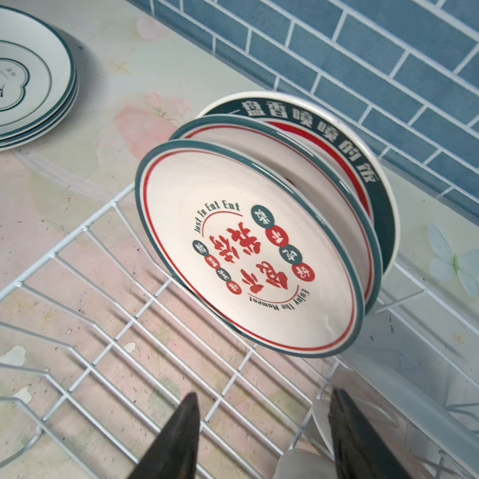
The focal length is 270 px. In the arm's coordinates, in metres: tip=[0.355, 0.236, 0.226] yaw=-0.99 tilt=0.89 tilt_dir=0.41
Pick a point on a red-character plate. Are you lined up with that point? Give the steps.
Red-character plate: pixel (257, 257)
Spot straight below the gripper: (217, 384)
Offset right in the image: about 0.016 m
Offset up in the image: about 0.085 m
Image right, in the arm's axes = (cos(yaw), sin(yaw)) = (cos(-0.99), sin(-0.99)) = (0.549, -0.836)
Image up, in the arm's axes = (-sin(yaw), cos(yaw)) = (0.836, 0.549)
Move = offset right * image right + offset up * image up = 0.016 * (0.549, -0.836) + 0.085 * (0.836, 0.549) = (0.080, 0.033) m
Goal = tip + move = (0.355, 0.236) + (0.080, 0.033) = (0.435, 0.269) m
Distance to move = sqrt(0.080^2 + 0.033^2) = 0.087 m
Lined up (within 0.02 m)? 0.087 >= 0.02, so no
